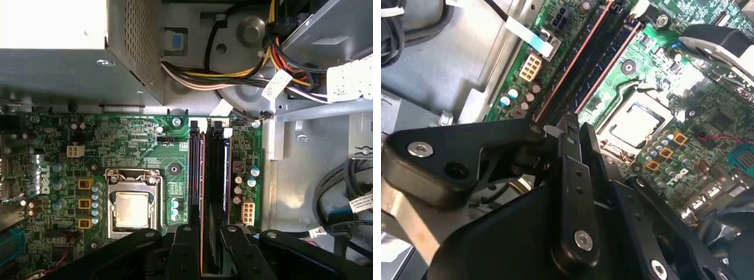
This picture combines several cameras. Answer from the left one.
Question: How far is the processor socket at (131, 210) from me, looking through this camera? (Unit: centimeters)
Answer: 21.1 centimeters

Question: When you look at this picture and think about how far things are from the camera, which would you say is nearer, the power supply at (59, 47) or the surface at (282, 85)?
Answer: the power supply at (59, 47)

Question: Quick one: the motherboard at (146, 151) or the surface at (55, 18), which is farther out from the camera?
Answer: the motherboard at (146, 151)

